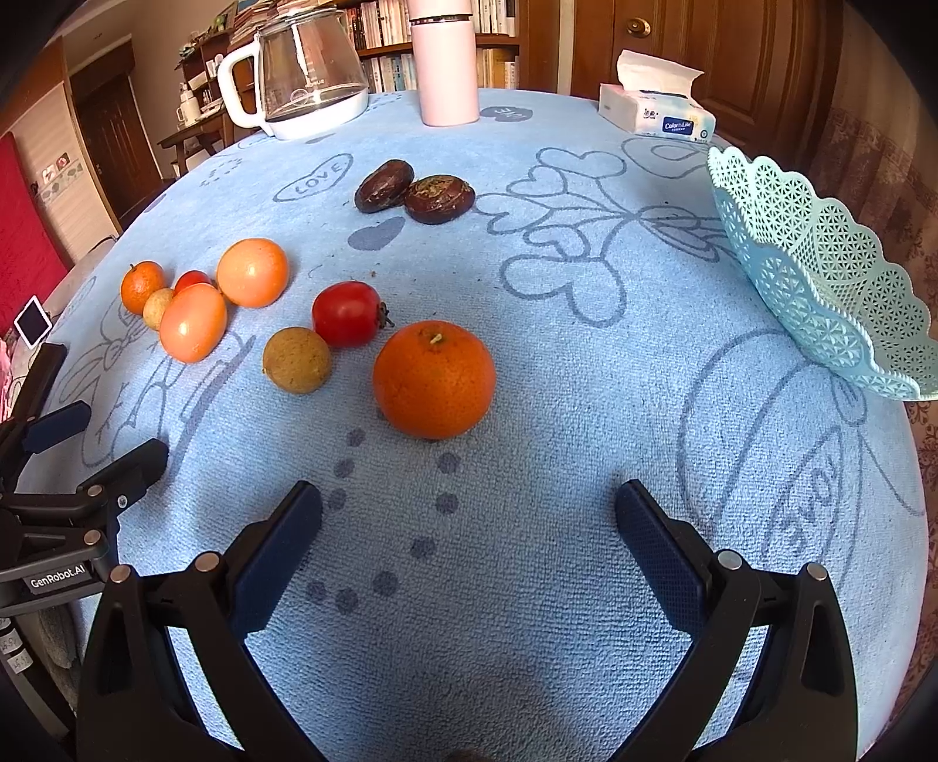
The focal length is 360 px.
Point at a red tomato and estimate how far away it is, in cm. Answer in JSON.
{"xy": [350, 313], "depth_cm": 13.1}
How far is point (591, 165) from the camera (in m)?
0.236
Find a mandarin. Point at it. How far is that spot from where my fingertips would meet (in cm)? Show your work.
Where the fingertips would meet: at (468, 483), depth ≈ 12.9 cm
Mandarin: at (434, 374), depth ≈ 10.2 cm
Ahead = object depth − fingertip depth = 10.2 − 12.9 = -2.7 cm
Right of the fingertips ≈ -1.0 cm
Down from the fingertips ≈ -3.9 cm
Total distance = √(ahead² + right² + down²) = √((-2.7)² + (-1.0)² + (-3.9)²) = 4.8 cm
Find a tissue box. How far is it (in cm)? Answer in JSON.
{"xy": [643, 112], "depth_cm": 27.2}
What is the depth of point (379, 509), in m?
0.106
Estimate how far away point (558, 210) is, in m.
0.198
